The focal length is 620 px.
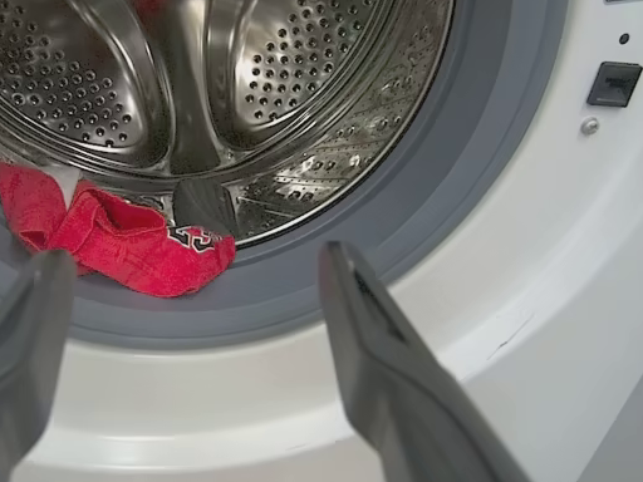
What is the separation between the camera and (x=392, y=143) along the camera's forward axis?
1.113 ft

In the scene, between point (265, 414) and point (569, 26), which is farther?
point (265, 414)

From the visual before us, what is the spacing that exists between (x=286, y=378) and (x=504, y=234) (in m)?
0.141

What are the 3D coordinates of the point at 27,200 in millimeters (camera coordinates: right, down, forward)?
(-156, -20, 305)

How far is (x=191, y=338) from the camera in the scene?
323 mm

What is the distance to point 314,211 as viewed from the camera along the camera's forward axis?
366 mm

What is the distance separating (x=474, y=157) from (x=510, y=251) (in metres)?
0.067

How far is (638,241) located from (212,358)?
22.6cm

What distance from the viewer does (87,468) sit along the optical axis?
0.333m

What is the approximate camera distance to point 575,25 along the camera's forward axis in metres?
0.277

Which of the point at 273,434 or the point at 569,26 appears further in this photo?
the point at 273,434

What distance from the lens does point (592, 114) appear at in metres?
0.307

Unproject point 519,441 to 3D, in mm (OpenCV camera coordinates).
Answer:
(117, 121, 417)

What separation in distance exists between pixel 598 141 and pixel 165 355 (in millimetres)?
243

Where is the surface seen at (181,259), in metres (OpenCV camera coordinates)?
(-0.078, 0.011, 0.340)

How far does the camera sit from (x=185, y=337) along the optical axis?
321mm

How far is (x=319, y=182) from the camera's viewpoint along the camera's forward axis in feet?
1.206

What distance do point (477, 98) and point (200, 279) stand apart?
0.170 meters

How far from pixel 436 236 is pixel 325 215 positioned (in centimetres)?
6.5

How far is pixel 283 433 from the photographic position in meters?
0.370
